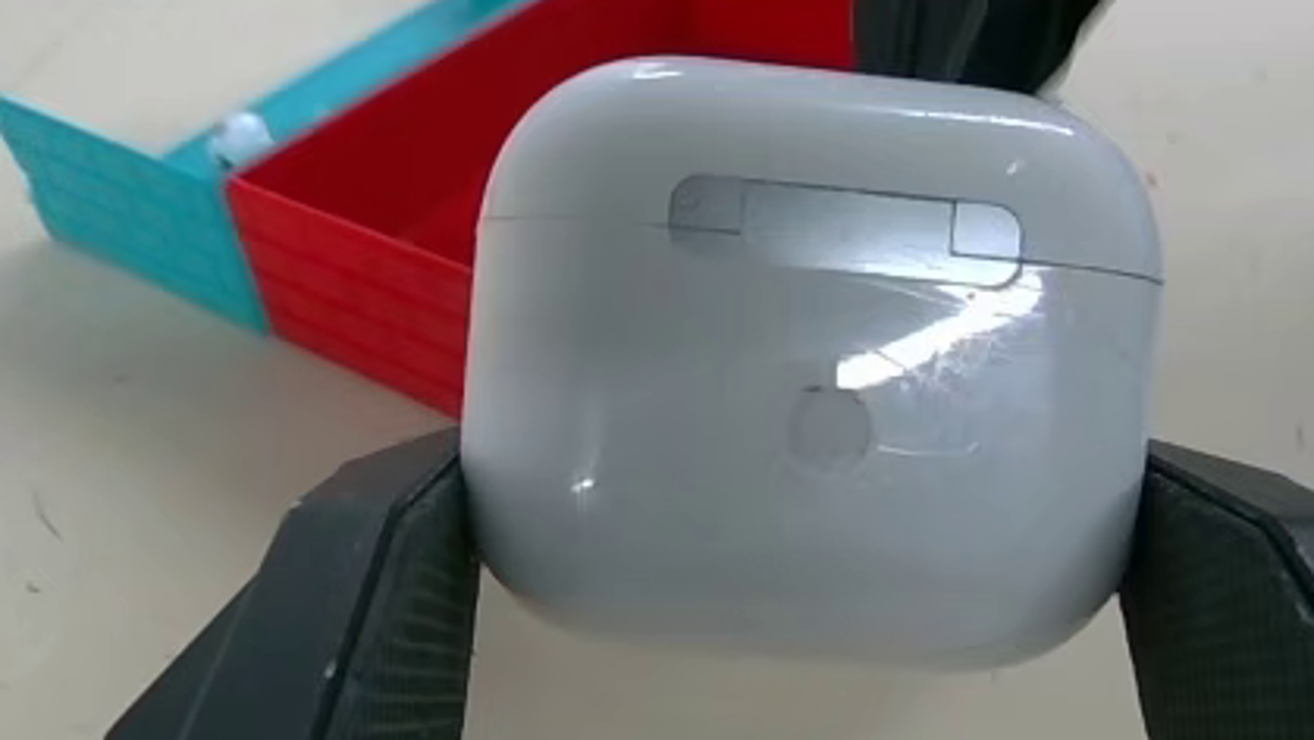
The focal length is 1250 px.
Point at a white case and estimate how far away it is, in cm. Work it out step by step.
Position in the image: (816, 327)
Endpoints: (470, 332), (1145, 393)
Size in pixels = √((1145 − 470)² + (393 − 332)²) = 678 px
Physical size ≈ 5.2 cm
Distance = focal length × physical size / size in pixels = 1250 × 5.2 / 678 = 9.6 cm
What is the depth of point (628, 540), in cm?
9.3
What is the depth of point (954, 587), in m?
0.093
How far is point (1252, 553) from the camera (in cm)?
7.8
